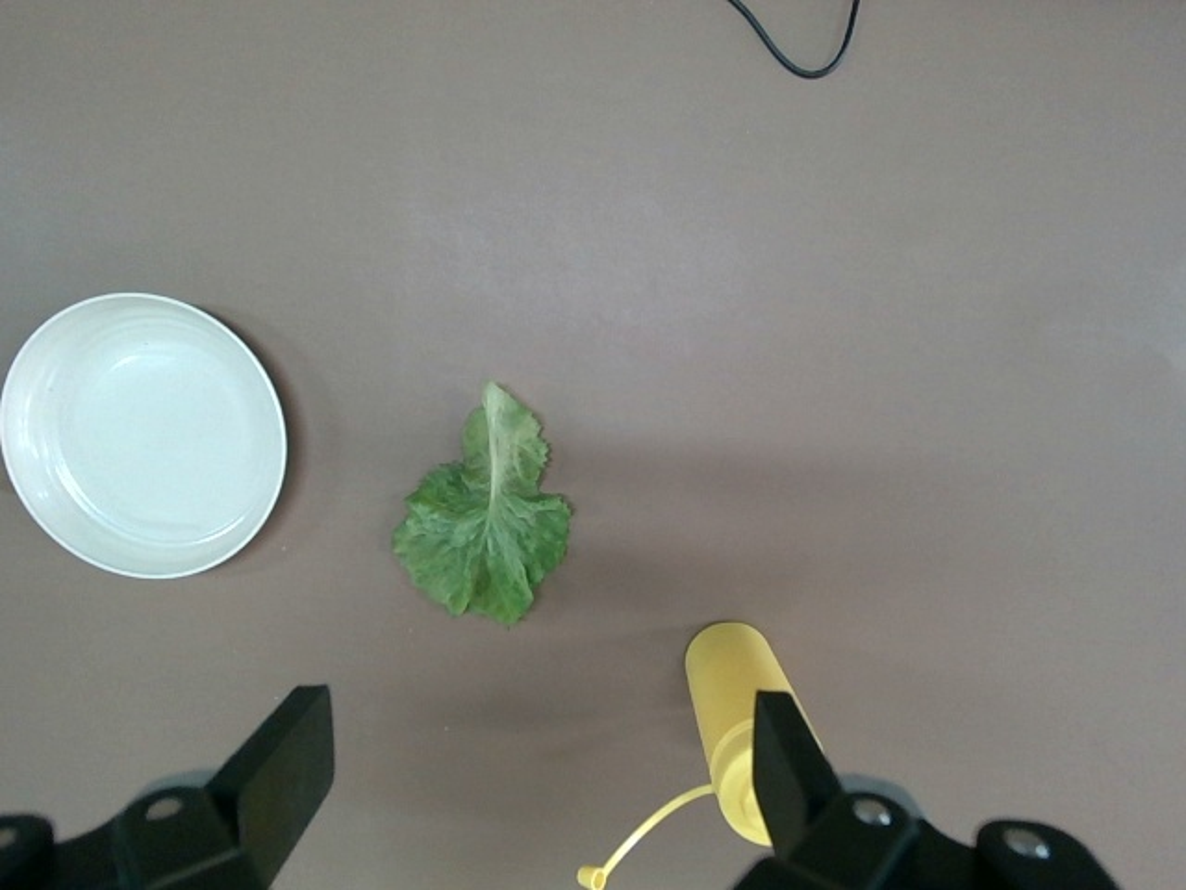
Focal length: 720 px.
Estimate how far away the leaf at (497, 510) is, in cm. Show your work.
True size ≈ 14.1 cm
Opposite edges: (435, 599), (546, 441)
Apparent size = √((546 − 435)² + (599 − 441)²) = 193 px
Distance = focal length × true size ÷ apparent size = 720 × 14.1 ÷ 193 = 52.6 cm
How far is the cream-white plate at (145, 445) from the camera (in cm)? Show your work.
True size ≈ 19.9 cm
Opposite edges: (38, 330), (248, 540)
Apparent size = √((248 − 38)² + (540 − 330)²) = 297 px
Distance = focal length × true size ÷ apparent size = 720 × 19.9 ÷ 297 = 48.2 cm
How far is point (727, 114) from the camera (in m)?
0.482
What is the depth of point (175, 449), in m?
0.512
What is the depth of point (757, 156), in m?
0.485
